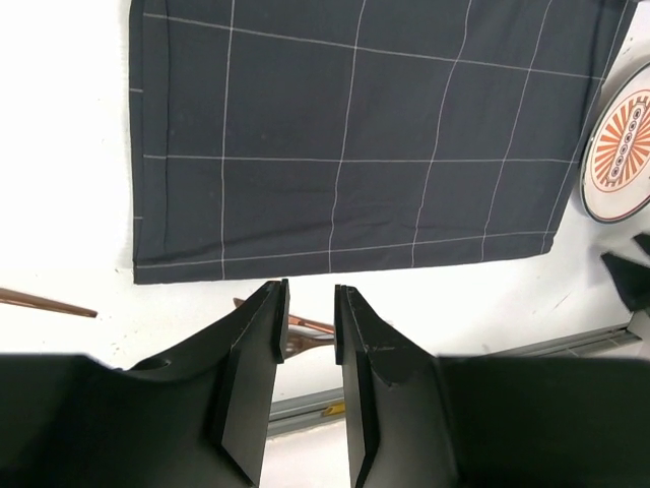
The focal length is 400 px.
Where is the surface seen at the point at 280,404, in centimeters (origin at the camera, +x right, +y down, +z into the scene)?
(-4.9, 17.2, 43.9)

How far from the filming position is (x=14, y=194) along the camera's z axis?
0.849 ft

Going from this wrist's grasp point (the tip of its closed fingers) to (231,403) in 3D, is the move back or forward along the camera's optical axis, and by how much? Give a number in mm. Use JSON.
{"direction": "back", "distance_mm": 69}

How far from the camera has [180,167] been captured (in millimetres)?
291

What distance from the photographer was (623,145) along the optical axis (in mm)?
489

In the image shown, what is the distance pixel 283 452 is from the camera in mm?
462

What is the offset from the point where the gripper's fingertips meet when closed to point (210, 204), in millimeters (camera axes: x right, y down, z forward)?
(-84, -50, 163)

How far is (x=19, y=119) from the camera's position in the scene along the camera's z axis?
0.24m

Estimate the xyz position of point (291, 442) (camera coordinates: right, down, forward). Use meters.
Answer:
(-0.039, 0.227, 0.462)

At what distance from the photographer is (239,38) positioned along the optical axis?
27.1 cm

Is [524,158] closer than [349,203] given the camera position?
No

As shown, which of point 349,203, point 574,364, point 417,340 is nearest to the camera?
point 574,364

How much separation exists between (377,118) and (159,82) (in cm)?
17.2

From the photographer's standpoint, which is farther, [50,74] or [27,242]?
[27,242]

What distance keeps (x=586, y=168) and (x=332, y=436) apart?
442 millimetres

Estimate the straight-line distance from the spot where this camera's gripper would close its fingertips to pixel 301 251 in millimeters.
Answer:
213

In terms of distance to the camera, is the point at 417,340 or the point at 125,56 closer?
the point at 125,56

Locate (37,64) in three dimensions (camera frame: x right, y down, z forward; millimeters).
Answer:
(-173, -110, 236)

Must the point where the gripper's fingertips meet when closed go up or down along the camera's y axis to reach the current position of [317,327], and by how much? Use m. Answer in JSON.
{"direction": "down", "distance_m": 0.066}

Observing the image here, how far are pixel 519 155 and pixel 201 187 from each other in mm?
330

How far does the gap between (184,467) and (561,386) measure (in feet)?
0.19

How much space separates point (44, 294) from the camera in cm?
29.2

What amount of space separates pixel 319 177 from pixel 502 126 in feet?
0.66

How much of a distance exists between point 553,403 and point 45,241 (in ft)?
1.07

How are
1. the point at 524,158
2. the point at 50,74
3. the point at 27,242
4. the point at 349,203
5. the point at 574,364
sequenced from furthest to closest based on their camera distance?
the point at 524,158
the point at 349,203
the point at 27,242
the point at 50,74
the point at 574,364

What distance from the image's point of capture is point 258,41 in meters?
0.28

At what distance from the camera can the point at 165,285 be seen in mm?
327
